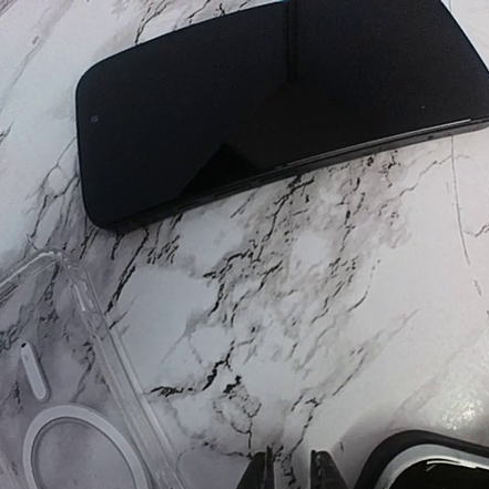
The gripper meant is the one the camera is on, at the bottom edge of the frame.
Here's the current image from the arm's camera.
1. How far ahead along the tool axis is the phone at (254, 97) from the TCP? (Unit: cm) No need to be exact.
roughly 6 cm
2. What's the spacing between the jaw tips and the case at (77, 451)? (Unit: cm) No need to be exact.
roughly 7 cm
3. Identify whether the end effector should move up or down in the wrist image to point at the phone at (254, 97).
up
